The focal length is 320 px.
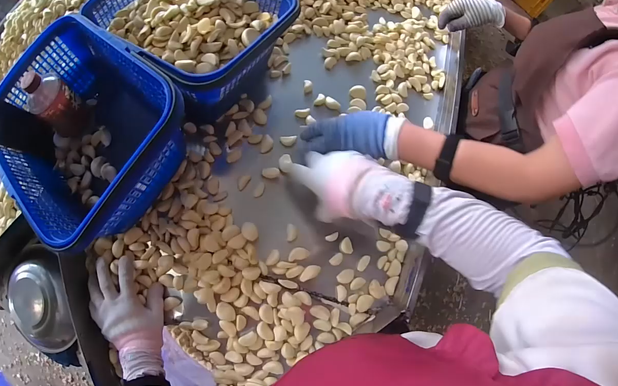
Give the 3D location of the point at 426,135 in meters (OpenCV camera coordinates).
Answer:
(0.162, -0.082, 0.412)

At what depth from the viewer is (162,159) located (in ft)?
1.197

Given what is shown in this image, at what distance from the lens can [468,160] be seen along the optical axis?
0.383 metres

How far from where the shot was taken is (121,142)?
1.493 feet

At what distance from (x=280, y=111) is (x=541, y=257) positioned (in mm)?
465

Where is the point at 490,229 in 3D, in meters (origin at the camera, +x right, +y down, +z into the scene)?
(0.198, 0.035, 0.302)

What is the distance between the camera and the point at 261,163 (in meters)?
0.512

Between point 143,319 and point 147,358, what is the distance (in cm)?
6.1

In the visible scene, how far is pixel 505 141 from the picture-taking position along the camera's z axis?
455 mm

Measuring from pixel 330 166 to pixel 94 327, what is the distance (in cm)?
44.6

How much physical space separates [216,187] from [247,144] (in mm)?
89

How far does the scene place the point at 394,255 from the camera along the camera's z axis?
0.507 meters

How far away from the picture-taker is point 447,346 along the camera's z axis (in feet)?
0.783

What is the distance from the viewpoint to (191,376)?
1.079 metres

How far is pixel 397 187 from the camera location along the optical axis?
0.345 m

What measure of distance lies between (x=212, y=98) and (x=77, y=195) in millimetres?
270

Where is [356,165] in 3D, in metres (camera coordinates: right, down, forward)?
(0.058, -0.035, 0.385)

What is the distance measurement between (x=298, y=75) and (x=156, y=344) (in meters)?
0.529
